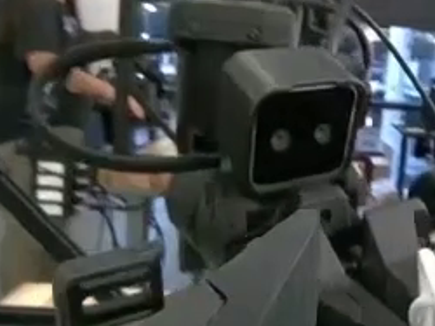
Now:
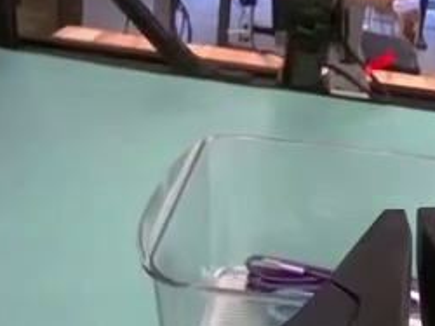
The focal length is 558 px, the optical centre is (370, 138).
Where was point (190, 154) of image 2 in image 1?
out of view
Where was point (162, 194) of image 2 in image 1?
out of view
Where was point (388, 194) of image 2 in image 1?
out of view
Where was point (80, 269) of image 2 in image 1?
out of view
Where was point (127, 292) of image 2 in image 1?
out of view
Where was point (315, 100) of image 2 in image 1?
out of view
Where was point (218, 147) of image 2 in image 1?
out of view
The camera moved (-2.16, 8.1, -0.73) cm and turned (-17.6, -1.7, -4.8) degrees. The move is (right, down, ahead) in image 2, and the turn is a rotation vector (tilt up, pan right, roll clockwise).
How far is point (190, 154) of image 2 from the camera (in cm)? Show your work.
In image 1: out of view, so can't triangulate
Depth by eye: about 31.3 cm
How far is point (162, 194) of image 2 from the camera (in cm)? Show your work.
In image 1: out of view, so can't triangulate
Depth by eye: about 27.6 cm
